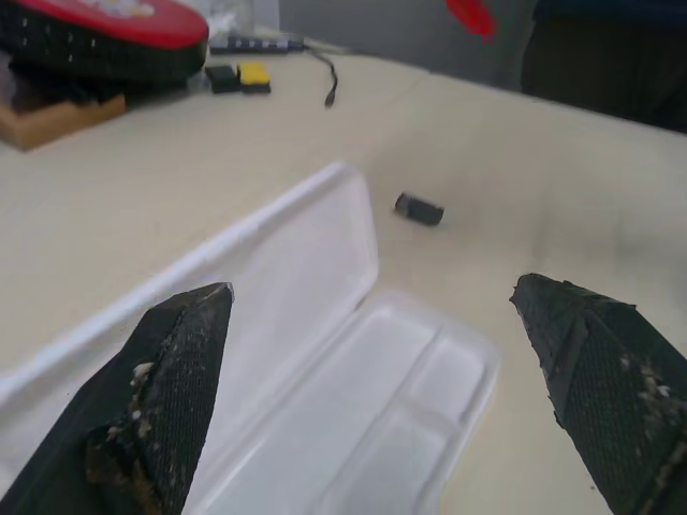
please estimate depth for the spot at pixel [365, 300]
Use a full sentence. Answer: The image puts the spot at pixel [365, 300] at a depth of 28.5 centimetres.
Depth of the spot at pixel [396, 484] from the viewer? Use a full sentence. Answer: Seen from the camera, the spot at pixel [396, 484] lies at a depth of 20.3 centimetres.
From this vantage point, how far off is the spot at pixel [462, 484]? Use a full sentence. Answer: The image puts the spot at pixel [462, 484] at a depth of 20.5 centimetres.
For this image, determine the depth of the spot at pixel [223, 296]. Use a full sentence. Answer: The camera sees the spot at pixel [223, 296] at a depth of 9.7 centimetres.
